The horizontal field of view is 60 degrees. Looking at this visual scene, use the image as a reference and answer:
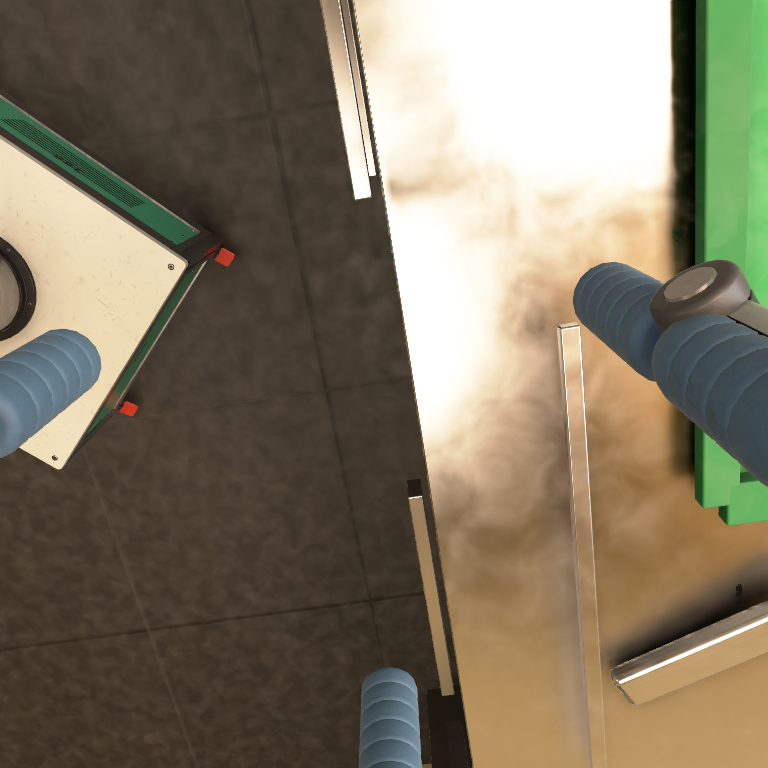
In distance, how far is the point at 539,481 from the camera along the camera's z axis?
1.888 ft

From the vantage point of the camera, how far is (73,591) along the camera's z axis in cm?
173.1

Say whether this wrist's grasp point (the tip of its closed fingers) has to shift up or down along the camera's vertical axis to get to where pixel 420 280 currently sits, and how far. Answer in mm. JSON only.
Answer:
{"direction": "up", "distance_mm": 100}

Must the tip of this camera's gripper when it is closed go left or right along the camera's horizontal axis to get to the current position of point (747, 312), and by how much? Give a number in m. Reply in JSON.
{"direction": "right", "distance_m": 0.062}

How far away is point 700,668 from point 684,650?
0.092 feet

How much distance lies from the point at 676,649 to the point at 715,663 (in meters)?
0.04

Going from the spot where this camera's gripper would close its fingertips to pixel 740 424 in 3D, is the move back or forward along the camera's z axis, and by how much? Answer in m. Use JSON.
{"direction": "back", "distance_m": 0.085}

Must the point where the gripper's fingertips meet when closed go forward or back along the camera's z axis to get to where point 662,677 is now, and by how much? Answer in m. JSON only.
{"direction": "forward", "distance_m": 0.453}

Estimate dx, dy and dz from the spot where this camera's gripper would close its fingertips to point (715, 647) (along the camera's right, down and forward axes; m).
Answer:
(0.306, 0.217, 0.433)

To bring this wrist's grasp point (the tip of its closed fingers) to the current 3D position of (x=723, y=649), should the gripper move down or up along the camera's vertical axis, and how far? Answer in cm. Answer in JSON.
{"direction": "down", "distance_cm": 22.0}

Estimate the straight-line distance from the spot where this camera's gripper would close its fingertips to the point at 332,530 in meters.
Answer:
1.54

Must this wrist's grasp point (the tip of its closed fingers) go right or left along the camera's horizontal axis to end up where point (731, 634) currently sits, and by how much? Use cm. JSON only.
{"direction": "right", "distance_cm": 31.8}

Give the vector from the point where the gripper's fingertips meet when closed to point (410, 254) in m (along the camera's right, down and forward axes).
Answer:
(0.028, -0.119, 0.341)

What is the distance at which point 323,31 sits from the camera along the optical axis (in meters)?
1.27

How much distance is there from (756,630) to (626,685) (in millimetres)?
126

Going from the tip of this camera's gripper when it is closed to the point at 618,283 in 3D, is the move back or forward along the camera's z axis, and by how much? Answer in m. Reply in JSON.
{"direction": "back", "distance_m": 0.035}

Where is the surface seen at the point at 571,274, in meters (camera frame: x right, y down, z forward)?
(0.145, -0.084, 0.512)

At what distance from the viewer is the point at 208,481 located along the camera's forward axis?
5.304 feet

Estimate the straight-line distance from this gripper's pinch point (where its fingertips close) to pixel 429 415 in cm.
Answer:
39.1

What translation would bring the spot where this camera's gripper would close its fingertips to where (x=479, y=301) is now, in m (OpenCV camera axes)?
(0.082, -0.085, 0.354)
